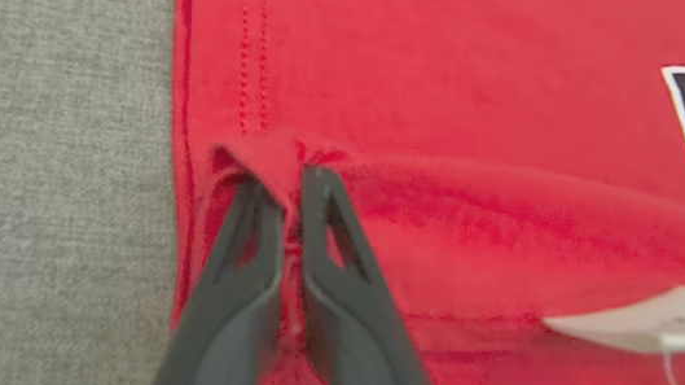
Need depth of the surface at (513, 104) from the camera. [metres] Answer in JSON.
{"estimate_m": 0.174}
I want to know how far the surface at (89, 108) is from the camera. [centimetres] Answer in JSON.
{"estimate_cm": 12.5}
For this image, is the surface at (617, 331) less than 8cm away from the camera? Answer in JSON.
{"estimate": false}
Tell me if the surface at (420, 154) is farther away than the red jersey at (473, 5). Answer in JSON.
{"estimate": false}
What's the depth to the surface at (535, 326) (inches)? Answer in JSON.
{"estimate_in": 5.8}
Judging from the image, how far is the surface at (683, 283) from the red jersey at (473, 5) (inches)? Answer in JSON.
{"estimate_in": 3.6}
